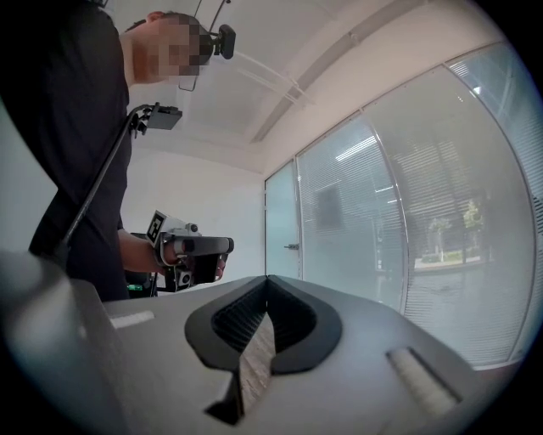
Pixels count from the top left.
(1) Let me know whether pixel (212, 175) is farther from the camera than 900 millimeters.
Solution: yes
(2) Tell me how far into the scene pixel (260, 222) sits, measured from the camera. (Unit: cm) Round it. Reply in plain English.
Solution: Relative to the camera, pixel (260, 222) sits at a depth of 224 centimeters.
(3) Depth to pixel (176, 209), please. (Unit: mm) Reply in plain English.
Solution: Pixel (176, 209) appears at a camera distance of 1638 millimeters.
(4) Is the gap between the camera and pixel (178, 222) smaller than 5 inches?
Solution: no
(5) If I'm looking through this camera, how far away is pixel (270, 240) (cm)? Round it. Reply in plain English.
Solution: Measured from the camera, pixel (270, 240) is 205 centimeters away.
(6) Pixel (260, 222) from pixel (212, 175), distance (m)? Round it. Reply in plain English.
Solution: Going straight from pixel (260, 222) to pixel (212, 175) covers 1.14 meters.
